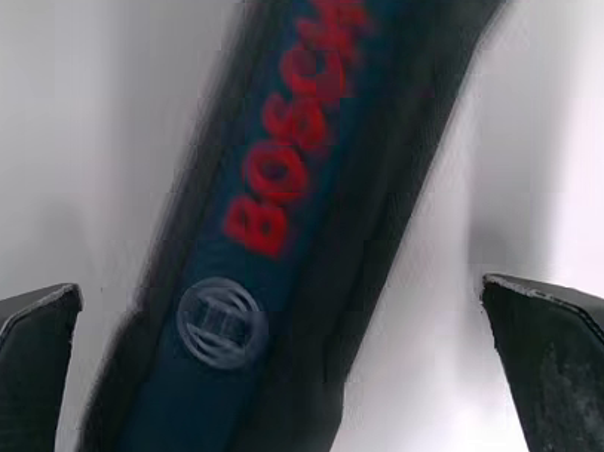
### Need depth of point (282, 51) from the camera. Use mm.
Approximately 76 mm.

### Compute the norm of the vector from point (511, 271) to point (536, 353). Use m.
Approximately 0.027 m.

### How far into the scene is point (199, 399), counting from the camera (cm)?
Approximately 7.3 cm.

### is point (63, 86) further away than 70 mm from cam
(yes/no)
Yes.

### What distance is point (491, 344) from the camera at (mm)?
Approximately 108 mm.

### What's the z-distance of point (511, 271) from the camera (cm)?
Approximately 11.1 cm.

